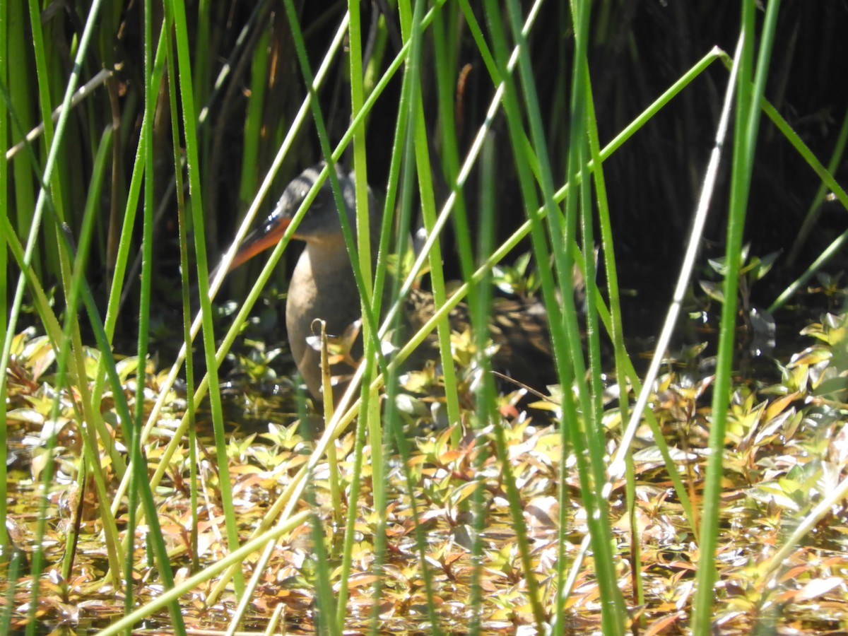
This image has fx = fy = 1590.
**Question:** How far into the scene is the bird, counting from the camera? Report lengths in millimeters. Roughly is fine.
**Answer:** 755 mm

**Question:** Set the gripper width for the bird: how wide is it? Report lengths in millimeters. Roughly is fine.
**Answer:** 93 mm

